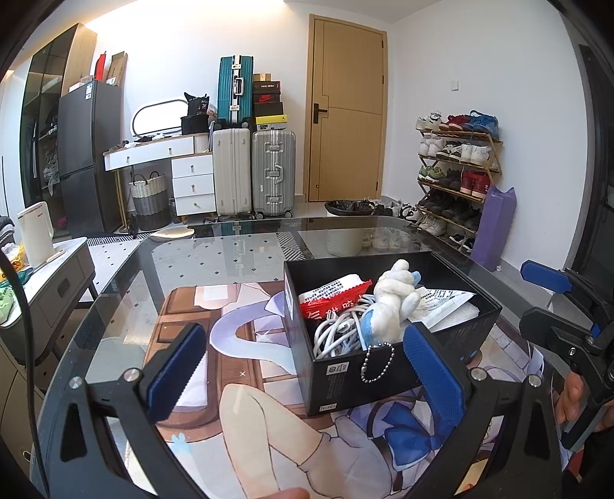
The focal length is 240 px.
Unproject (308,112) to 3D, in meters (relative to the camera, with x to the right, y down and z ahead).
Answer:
(0.031, -1.398, 2.015)

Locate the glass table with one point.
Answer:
(114, 307)

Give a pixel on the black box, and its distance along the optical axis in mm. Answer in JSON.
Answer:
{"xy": [349, 389], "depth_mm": 136}

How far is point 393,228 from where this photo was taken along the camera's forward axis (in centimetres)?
56.4

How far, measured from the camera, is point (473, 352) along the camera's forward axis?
0.17m

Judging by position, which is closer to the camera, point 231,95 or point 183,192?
point 231,95

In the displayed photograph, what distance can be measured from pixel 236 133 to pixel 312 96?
95.4cm

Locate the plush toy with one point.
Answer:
[391,303]

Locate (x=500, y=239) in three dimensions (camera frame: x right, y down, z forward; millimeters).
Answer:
(1230, -99, 1107)

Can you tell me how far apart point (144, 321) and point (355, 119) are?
8.348ft

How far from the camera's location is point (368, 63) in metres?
1.85

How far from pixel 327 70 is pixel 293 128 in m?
0.74

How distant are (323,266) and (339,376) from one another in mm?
116

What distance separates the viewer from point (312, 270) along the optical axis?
22.3 cm

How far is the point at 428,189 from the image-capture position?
5.870 ft

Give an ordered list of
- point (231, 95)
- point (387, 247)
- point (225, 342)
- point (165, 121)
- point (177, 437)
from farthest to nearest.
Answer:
1. point (165, 121)
2. point (231, 95)
3. point (387, 247)
4. point (225, 342)
5. point (177, 437)

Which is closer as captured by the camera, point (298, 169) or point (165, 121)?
point (165, 121)

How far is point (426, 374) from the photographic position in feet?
0.26

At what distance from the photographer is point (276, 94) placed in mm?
1621

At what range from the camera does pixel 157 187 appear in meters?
1.62
